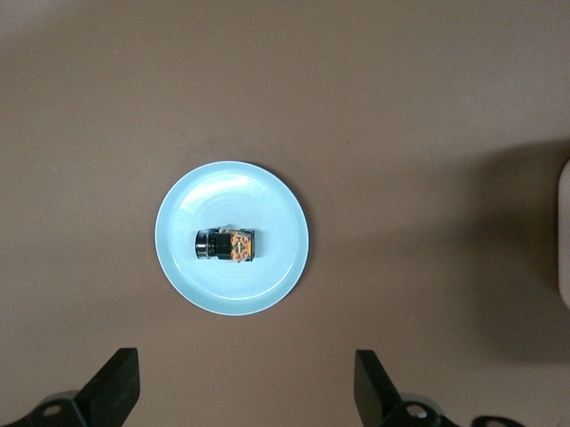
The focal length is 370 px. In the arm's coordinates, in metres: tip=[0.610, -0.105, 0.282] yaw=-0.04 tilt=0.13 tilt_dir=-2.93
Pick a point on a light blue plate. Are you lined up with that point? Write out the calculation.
Light blue plate: at (276, 204)
Going straight down, the gripper lands at: (290, 255)
Offset right in the image ≈ -0.015 m
Offset up in the image ≈ 0.060 m
Image right, in the arm's axes = (cos(yaw), sin(yaw)) = (cos(-0.04), sin(-0.04)) = (0.999, -0.040)
Image up, in the arm's axes = (-sin(yaw), cos(yaw)) = (0.040, 0.999)
Move = offset right × image right + offset up × image up = -0.015 × (0.999, -0.040) + 0.060 × (0.040, 0.999) = (-0.013, 0.061) m
Target = tip + move = (0.610, -0.105) + (-0.013, 0.061) = (0.597, -0.044) m
Length of the move = √((-0.013)² + 0.061²) = 0.062 m
Lined up (within 0.02 m)? 0.062 ≥ 0.02, so no
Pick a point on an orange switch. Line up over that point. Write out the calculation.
Orange switch: at (225, 245)
Going straight down, the gripper lands at: (290, 255)
Offset right in the image ≈ -0.073 m
Offset up in the image ≈ 0.016 m
Image right, in the arm's axes = (cos(yaw), sin(yaw)) = (cos(-0.04), sin(-0.04)) = (0.999, -0.040)
Image up, in the arm's axes = (-sin(yaw), cos(yaw)) = (0.040, 0.999)
Move = offset right × image right + offset up × image up = -0.073 × (0.999, -0.040) + 0.016 × (0.040, 0.999) = (-0.072, 0.019) m
Target = tip + move = (0.610, -0.105) + (-0.072, 0.019) = (0.538, -0.086) m
Length of the move = √((-0.072)² + 0.019²) = 0.074 m
Lined up before moving (within 0.02 m)? 0.074 ≥ 0.02, so no
